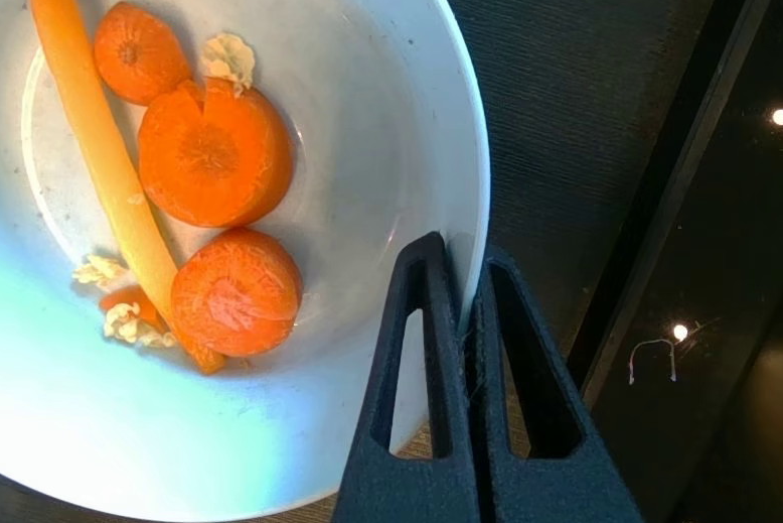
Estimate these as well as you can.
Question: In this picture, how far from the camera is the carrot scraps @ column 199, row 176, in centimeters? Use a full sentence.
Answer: From the viewpoint of this photo, the carrot scraps @ column 199, row 176 is 14.3 cm away.

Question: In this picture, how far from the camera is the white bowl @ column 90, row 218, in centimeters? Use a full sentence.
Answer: From the viewpoint of this photo, the white bowl @ column 90, row 218 is 15.4 cm away.

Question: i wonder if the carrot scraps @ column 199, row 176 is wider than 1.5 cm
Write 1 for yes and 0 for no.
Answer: 1

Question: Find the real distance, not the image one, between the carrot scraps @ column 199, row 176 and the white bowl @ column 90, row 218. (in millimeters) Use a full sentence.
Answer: The real-world distance between the carrot scraps @ column 199, row 176 and the white bowl @ column 90, row 218 is approximately 32 mm.

